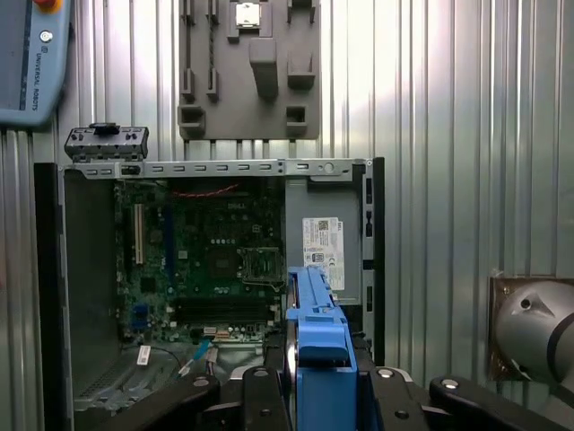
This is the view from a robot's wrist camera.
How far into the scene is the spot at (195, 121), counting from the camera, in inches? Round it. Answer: approximately 20 in
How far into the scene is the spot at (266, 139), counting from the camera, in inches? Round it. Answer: approximately 21 in
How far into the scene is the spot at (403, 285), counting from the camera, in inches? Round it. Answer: approximately 21 in
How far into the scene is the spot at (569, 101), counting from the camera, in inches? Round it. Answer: approximately 21 in
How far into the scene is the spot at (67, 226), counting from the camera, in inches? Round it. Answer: approximately 15 in
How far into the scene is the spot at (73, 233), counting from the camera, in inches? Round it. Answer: approximately 15 in
